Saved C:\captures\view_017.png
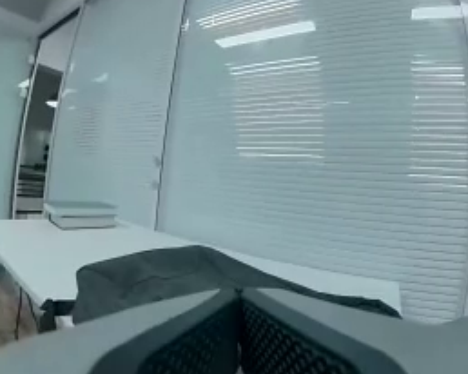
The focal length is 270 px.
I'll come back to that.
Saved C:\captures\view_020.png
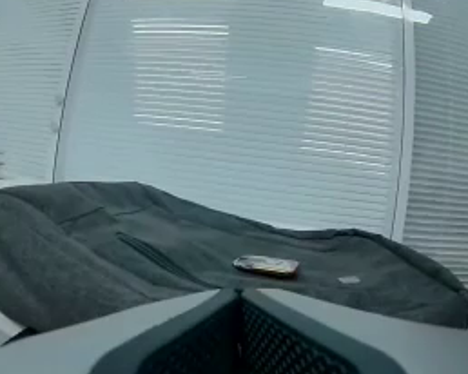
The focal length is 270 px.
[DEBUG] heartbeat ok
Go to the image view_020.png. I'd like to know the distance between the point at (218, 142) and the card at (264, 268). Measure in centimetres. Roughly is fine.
55
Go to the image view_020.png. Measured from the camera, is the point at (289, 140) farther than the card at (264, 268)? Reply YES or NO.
YES.
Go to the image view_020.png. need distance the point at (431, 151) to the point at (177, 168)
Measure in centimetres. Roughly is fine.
78
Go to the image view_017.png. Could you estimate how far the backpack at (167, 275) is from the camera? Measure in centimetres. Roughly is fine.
45
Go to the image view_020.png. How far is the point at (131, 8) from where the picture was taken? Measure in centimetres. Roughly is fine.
81
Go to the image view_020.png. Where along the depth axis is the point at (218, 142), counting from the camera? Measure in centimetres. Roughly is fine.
80
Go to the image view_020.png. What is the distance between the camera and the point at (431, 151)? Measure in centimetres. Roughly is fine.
72
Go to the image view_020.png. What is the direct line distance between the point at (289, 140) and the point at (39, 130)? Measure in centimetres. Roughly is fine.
88
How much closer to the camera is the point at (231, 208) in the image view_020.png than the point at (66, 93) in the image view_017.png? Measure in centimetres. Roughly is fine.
93
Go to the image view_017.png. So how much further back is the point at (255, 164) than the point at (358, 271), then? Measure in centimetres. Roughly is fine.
19
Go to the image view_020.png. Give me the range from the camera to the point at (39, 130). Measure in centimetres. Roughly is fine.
86
